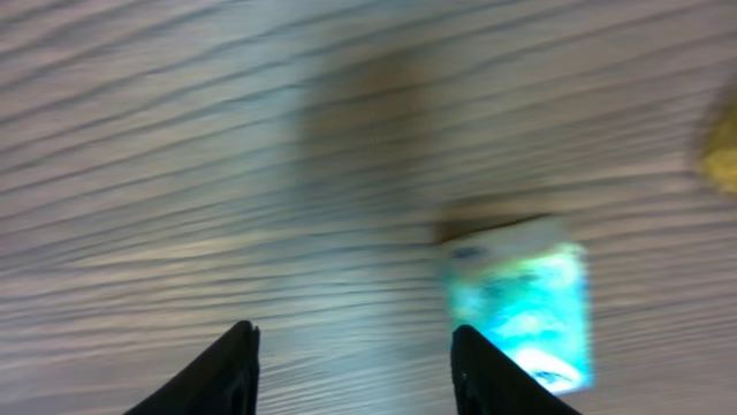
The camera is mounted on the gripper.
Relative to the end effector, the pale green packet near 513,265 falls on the right.
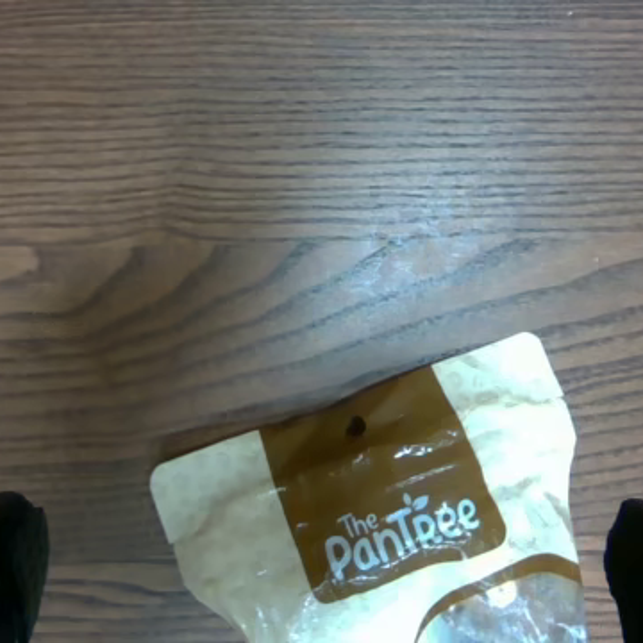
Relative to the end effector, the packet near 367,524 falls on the right.
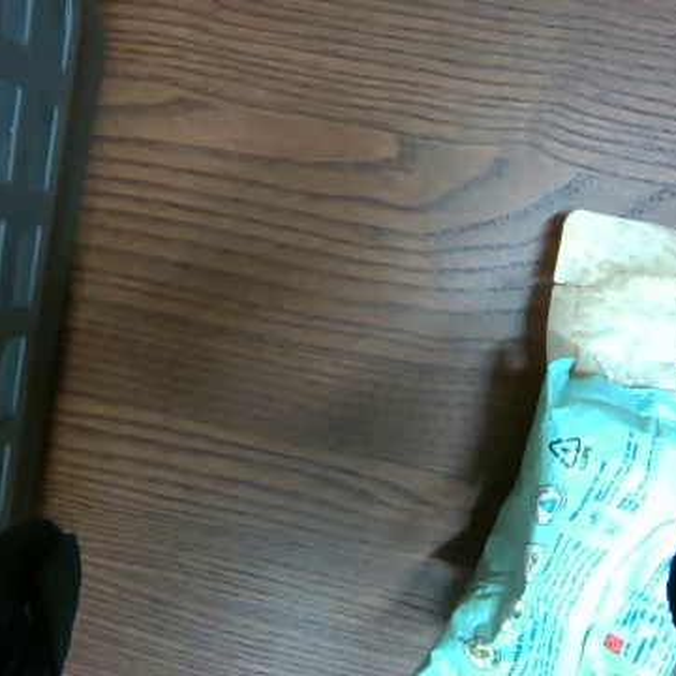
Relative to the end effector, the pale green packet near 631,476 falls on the right.
